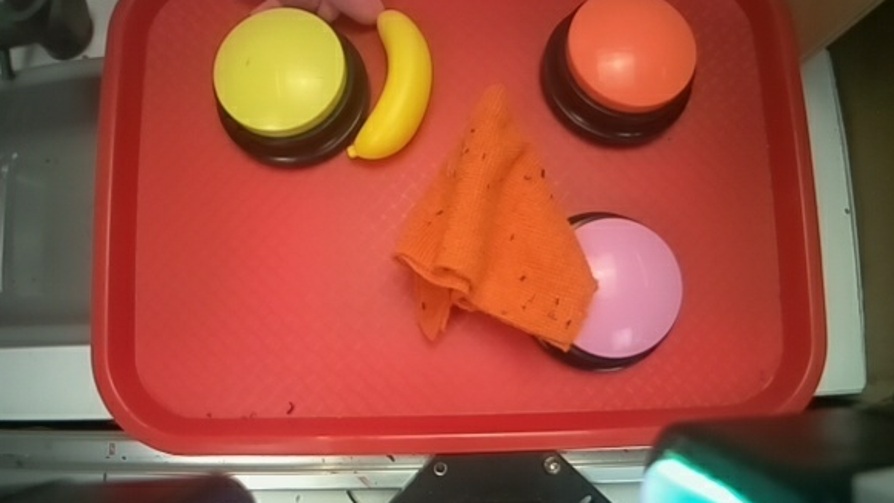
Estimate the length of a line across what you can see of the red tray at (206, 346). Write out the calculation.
True size ≈ 40.5 cm
Opposite edges: (96, 200), (814, 200)
Size in pixels = 814 - 96 = 718 px
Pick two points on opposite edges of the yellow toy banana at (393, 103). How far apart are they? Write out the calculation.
True size ≈ 8.3 cm
Opposite edges: (381, 159), (412, 21)
Size in pixels = √((412 - 381)² + (159 - 21)²) = 141 px
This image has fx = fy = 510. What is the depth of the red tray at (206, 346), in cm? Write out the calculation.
Depth = focal length · true size / size in pixels = 510 · 40.5 / 718 = 28.8 cm
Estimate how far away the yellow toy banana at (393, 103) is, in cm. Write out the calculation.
Depth = focal length · true size / size in pixels = 510 · 8.3 / 141 = 30.0 cm
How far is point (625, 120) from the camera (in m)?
0.269
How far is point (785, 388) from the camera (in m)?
0.275
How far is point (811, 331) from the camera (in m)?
0.271
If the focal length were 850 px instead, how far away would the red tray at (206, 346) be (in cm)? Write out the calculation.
Depth = focal length · true size / size in pixels = 850 · 40.5 / 718 = 47.9 cm
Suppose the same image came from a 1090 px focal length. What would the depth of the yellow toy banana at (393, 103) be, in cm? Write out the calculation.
Depth = focal length · true size / size in pixels = 1090 · 8.3 / 141 = 64.2 cm
